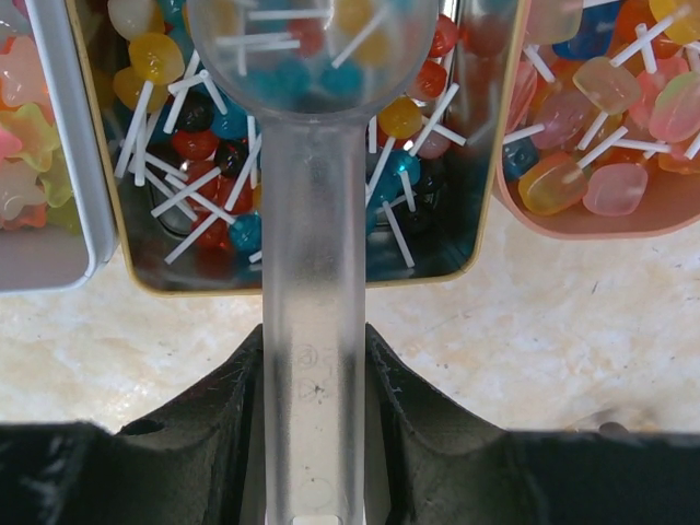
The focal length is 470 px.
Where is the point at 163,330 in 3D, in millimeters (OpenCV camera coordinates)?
(-86, 32, 214)

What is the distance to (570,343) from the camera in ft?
0.853

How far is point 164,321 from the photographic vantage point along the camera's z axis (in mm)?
212

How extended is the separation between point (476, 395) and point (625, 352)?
8.8 centimetres

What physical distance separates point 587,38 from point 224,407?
0.154 m

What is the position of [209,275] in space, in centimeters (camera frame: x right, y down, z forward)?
(-4.9, 0.4, 16.3)

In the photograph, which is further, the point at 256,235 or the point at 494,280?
the point at 494,280

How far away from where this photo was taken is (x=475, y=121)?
0.158m

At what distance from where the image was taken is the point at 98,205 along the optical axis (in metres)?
0.128

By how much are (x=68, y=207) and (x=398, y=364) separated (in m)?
0.128

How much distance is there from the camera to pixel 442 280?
164mm

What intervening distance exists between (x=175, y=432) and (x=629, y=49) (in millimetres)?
165

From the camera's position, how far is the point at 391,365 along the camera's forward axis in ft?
0.352

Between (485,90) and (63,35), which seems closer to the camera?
(63,35)

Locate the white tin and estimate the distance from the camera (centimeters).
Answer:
(76, 143), 11.7 centimeters

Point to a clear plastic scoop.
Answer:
[313, 219]

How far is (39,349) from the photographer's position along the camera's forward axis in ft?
0.684

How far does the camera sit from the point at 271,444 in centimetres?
10.7

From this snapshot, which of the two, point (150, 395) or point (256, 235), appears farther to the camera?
point (150, 395)
